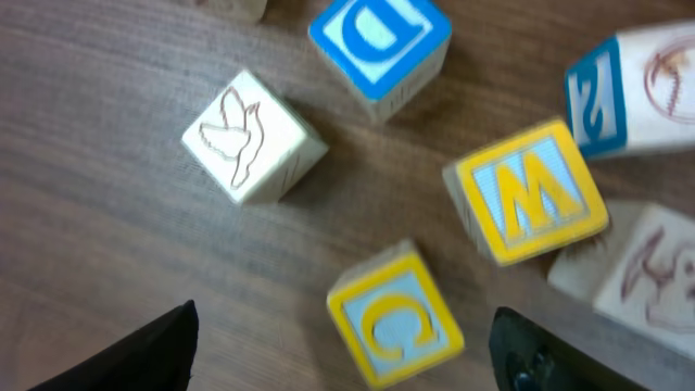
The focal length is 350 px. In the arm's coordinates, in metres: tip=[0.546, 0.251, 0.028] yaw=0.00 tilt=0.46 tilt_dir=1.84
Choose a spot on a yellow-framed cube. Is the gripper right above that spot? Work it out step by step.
Yellow-framed cube: pixel (394, 320)
Spot straight below the gripper: (345, 318)
Offset right in the image ≈ 0.014 m
Offset up in the image ≈ 0.000 m
Image right, in the arm's axes = (cos(yaw), sin(yaw)) = (cos(0.00), sin(0.00)) = (1.000, 0.000)
Image up, in the arm's axes = (-sin(yaw), cos(yaw)) = (0.000, 1.000)
Move = offset right * image right + offset up * image up = 0.014 * (1.000, 0.000) + 0.000 * (0.000, 1.000) = (0.014, 0.000) m
Goal = tip + move = (0.546, 0.251) + (0.014, 0.000) = (0.560, 0.251) m
Length of the move = sqrt(0.014^2 + 0.000^2) = 0.014 m
Lined up (within 0.02 m)? 0.014 < 0.02, so yes
